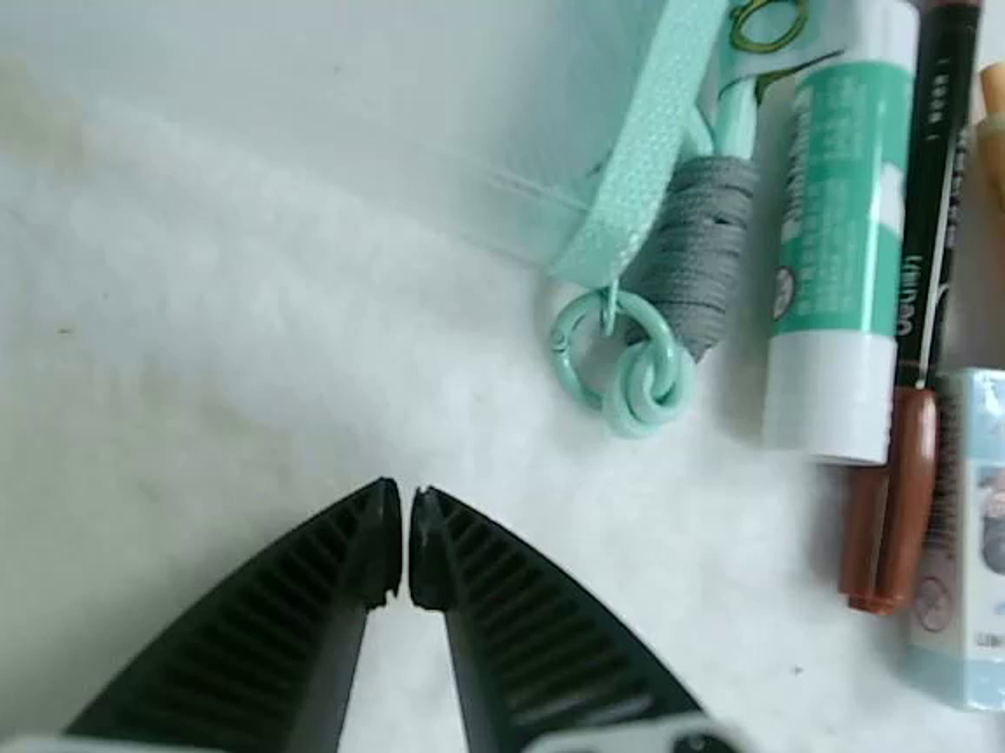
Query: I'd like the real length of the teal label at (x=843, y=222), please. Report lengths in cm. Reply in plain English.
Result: Maybe 4.6 cm.
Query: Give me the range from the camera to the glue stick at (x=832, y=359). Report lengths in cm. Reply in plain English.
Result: Roughly 13.5 cm.
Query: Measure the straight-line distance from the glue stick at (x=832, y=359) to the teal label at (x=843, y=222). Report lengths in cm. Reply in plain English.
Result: roughly 2.4 cm
